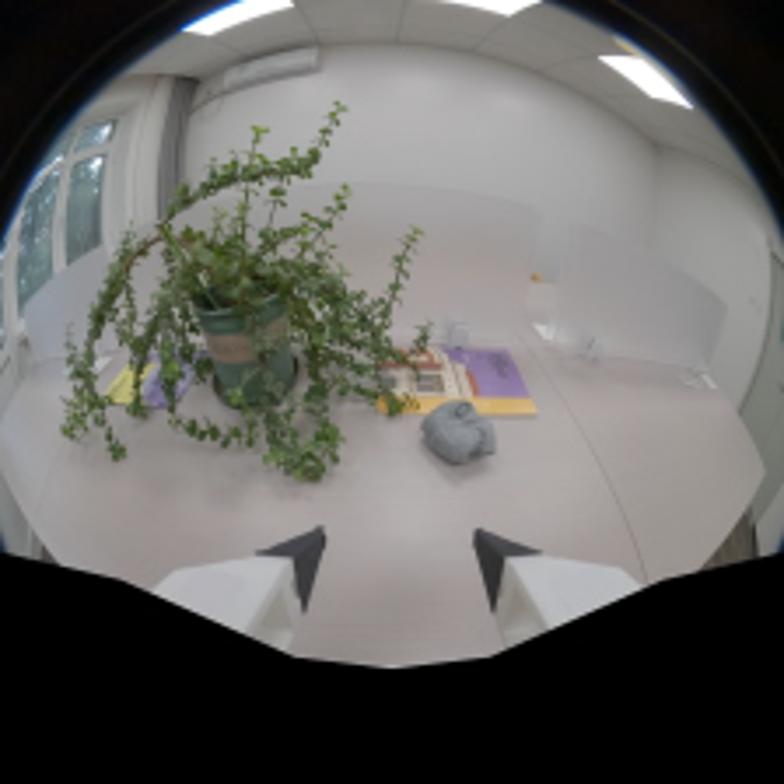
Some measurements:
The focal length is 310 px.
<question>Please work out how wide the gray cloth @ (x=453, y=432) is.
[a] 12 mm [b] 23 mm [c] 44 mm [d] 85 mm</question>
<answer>d</answer>
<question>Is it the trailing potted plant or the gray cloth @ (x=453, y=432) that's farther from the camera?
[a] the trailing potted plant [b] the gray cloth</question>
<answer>b</answer>
